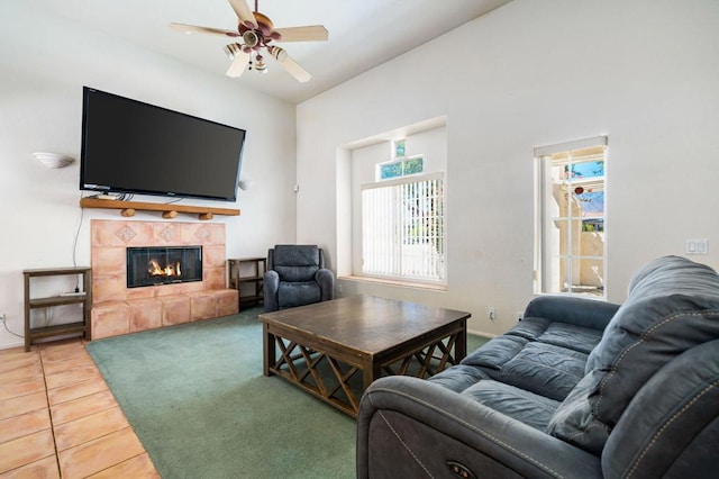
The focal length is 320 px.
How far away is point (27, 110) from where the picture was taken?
3348mm

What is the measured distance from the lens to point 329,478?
1490mm

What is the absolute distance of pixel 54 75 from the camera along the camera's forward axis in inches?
137

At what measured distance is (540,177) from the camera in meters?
3.16

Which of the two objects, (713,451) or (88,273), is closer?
(713,451)

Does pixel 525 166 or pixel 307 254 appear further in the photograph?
pixel 307 254

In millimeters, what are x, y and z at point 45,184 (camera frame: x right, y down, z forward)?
(-3418, -593, 3453)

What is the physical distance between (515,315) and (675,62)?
2.45 metres

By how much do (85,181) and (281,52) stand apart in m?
2.56

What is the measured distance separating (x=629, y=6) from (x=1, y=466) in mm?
5157

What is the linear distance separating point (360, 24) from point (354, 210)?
8.66ft

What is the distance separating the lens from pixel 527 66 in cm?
317

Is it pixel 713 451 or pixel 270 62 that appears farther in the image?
pixel 270 62

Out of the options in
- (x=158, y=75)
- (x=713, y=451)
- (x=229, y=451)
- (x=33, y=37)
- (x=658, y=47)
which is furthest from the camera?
(x=158, y=75)

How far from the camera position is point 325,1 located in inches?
128

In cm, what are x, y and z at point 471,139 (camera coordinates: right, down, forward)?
(126, -112, 358)

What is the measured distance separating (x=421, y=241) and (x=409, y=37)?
2564mm

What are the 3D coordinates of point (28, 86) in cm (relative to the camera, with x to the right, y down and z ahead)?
(-350, -162, 335)

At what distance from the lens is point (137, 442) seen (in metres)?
1.75

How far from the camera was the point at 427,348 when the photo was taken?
7.91ft

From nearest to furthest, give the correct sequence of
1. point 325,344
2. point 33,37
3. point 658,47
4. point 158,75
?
point 325,344, point 658,47, point 33,37, point 158,75

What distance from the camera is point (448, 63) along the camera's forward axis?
3.76m

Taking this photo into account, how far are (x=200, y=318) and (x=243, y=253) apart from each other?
1245 millimetres
